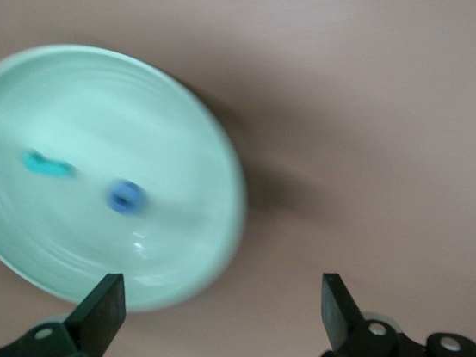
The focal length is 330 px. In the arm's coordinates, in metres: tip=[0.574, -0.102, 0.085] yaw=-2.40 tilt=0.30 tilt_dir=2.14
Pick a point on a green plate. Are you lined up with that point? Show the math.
Green plate: pixel (73, 125)
Spot straight below the gripper: (235, 205)
Gap right in the image ≈ -0.112 m
Gap up in the image ≈ 0.054 m
Image right, in the arm's axes = (cos(yaw), sin(yaw)) = (cos(-2.40), sin(-2.40)) = (-0.737, -0.675)
Image up, in the arm's axes = (-sin(yaw), cos(yaw)) = (0.675, -0.737)
Move = gap right × image right + gap up × image up = -0.112 × (-0.737, -0.675) + 0.054 × (0.675, -0.737) = (0.119, 0.036) m
Goal = tip + move = (0.574, -0.102) + (0.119, 0.036) = (0.693, -0.066) m
Length of the move = √(0.119² + 0.036²) = 0.124 m
Lined up (within 0.02 m)? 0.124 ≥ 0.02, so no
